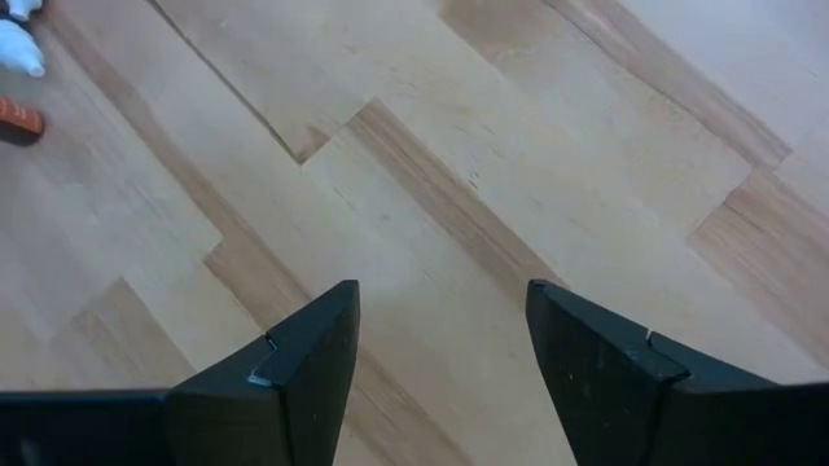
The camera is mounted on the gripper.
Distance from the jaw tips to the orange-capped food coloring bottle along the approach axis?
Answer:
3.5 inches.
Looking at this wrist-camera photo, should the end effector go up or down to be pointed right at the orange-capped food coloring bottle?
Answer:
Up.
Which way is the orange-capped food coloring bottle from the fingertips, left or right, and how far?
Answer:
7.1 inches to the left.
